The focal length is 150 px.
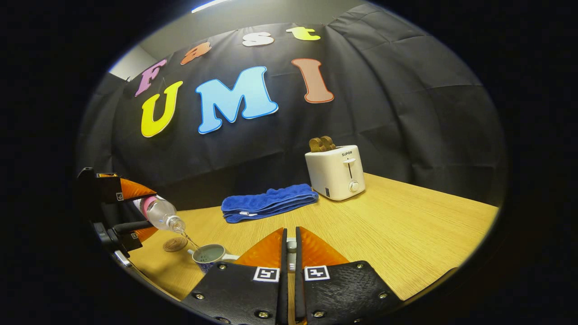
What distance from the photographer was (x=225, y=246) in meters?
0.257

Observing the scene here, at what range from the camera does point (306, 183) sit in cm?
58.6

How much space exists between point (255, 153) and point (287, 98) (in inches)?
12.87

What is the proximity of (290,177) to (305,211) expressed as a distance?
0.262 m

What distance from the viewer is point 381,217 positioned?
24.3cm

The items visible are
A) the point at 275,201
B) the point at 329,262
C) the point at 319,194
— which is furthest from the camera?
the point at 319,194

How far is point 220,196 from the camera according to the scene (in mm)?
600

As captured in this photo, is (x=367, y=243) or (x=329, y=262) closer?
(x=329, y=262)

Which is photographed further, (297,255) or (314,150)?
(314,150)

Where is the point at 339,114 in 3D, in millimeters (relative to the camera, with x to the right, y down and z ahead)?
(248, -296, 649)

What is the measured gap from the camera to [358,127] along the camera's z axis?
647mm

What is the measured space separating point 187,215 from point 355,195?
0.689 m

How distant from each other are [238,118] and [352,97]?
0.586m

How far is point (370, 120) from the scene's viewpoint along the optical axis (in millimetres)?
607

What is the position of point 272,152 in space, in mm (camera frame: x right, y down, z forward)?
(-74, -69, 611)

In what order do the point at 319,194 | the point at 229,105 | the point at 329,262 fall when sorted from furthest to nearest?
the point at 229,105, the point at 319,194, the point at 329,262

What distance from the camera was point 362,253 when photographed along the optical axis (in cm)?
16.1

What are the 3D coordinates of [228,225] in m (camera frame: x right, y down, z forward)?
(-0.185, 0.203, 0.378)

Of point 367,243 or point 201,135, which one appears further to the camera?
point 201,135

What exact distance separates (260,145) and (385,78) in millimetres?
699

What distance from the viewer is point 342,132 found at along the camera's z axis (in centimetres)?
65.7

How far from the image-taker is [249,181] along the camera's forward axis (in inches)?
24.01

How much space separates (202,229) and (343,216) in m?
0.420
